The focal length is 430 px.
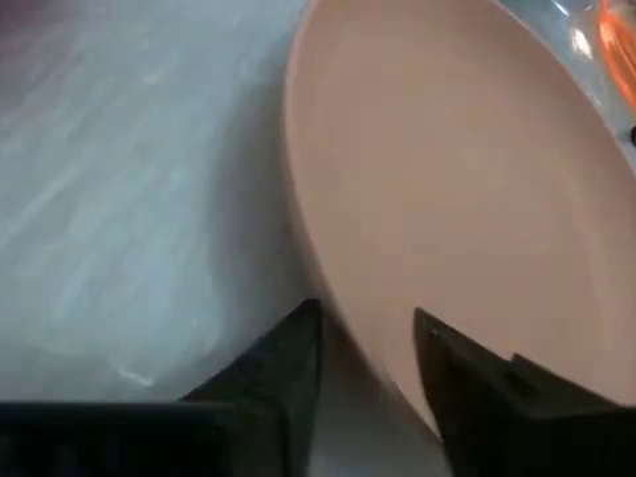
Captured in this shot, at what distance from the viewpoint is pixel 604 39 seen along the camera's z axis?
33.4cm

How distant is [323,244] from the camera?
12.7 centimetres

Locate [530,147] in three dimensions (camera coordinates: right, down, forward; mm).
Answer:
(106, -45, 214)

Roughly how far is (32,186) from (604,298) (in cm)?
22.4

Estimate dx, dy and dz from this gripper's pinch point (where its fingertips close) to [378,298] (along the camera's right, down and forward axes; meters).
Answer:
(0.007, -0.001, 0.023)

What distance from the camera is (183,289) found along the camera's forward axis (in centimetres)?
9.8

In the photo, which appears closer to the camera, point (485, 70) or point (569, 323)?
point (569, 323)

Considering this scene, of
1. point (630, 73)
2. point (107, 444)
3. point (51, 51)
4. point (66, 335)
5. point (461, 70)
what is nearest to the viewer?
point (107, 444)

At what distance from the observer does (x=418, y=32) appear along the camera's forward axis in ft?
0.618

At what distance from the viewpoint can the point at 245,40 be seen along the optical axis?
14.1cm

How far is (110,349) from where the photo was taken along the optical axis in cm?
8.6

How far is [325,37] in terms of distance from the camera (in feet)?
0.499

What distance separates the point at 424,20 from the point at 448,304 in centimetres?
12.5

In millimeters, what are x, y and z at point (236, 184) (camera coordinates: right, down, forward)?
(-22, -14, 117)

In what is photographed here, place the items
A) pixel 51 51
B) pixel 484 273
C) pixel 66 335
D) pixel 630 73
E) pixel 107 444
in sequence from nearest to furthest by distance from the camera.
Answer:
pixel 107 444 < pixel 66 335 < pixel 51 51 < pixel 484 273 < pixel 630 73

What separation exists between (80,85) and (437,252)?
0.122 meters

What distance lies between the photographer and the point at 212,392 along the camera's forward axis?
0.062 metres

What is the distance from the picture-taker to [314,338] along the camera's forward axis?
85mm

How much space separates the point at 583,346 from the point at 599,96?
0.206m

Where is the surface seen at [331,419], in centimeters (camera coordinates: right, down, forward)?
(0.4, 4.7, 11.1)

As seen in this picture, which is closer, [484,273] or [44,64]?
[44,64]

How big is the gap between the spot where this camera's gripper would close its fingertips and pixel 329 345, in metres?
0.015

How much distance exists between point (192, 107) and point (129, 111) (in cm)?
1.7

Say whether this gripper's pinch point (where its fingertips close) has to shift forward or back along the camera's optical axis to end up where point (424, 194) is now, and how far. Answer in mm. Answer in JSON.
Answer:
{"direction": "forward", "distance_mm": 56}

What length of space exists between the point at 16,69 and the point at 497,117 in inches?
7.57

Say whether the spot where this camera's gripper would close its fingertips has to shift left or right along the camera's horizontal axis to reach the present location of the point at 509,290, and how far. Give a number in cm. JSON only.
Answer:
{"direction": "right", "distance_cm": 6.5}

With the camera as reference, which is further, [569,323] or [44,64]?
[569,323]
